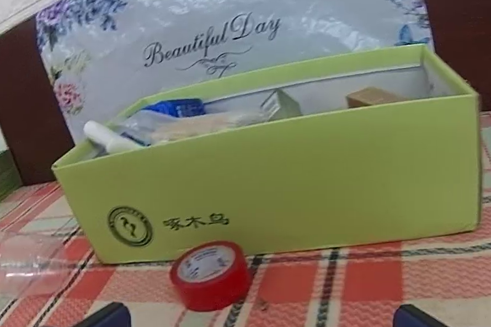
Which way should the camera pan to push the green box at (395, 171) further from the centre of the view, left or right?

left

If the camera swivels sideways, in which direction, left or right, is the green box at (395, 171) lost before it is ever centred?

left

